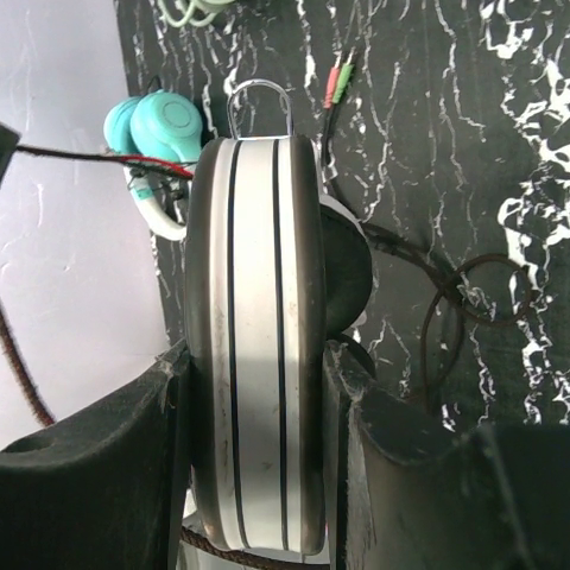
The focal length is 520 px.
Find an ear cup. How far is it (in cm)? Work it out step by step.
Pixel: (119, 118)
Endpoints: (120, 153), (123, 101)
Size in pixels = √((123 - 120)² + (153 - 101)²) = 52 px
Physical size ≈ 6.4 cm
Distance = focal length × physical size / size in pixels = 520 × 6.4 / 52 = 64.0 cm
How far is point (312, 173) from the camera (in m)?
0.15
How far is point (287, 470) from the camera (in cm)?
13.2
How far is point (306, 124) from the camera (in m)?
0.49
